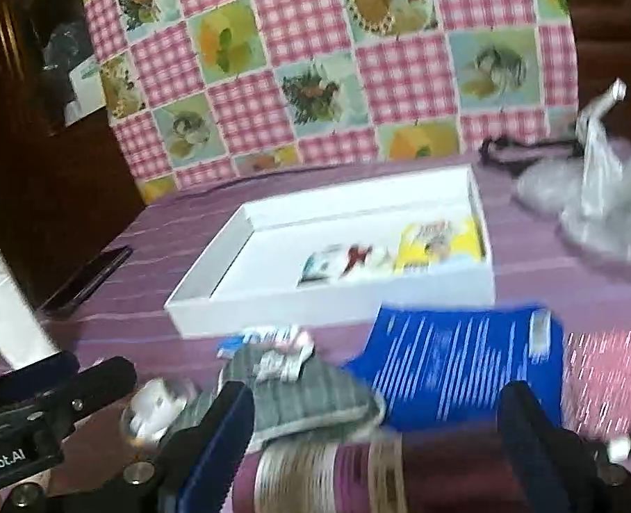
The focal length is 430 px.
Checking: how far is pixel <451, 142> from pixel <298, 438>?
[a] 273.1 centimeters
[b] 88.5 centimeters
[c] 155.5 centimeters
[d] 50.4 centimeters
d
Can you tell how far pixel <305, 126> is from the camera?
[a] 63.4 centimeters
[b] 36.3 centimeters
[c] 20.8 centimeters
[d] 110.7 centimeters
a
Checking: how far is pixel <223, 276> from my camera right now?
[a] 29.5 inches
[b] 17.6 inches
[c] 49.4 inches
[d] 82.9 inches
b
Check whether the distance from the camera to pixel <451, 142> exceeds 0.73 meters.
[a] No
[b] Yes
a
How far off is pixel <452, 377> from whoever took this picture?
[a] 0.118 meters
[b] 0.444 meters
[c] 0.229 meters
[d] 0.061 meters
c
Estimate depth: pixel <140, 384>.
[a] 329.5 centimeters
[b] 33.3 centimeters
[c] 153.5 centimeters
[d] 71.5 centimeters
b
